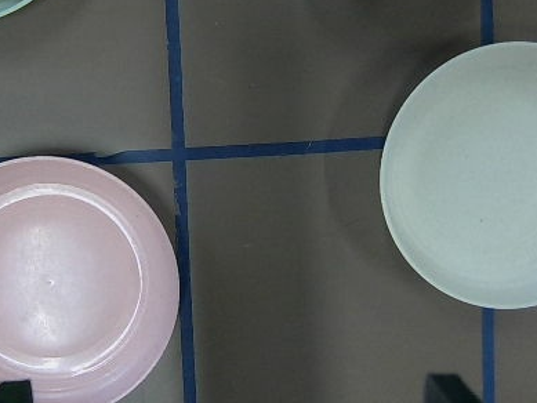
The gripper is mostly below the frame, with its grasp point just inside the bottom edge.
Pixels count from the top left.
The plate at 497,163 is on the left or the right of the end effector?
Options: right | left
right
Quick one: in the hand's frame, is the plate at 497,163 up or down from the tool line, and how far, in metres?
0.018 m up
